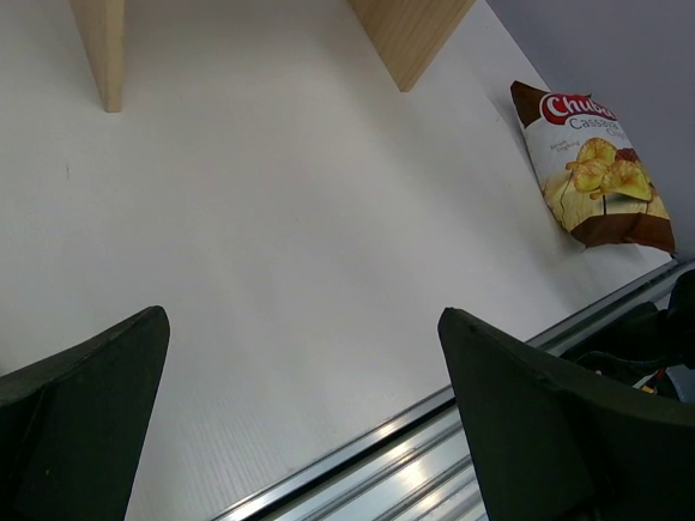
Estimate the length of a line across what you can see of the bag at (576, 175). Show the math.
Real span ≈ 12.9 cm
Edge pixels: (543, 194), (630, 147)
Apparent span = √((630 − 543)² + (194 − 147)²) = 99 px
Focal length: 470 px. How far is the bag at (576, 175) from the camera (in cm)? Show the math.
Depth = focal length × real span ÷ apparent span = 470 × 12.9 ÷ 99 = 61.2 cm
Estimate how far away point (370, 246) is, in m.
0.505
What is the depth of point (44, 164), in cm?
41.3
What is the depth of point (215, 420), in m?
0.371
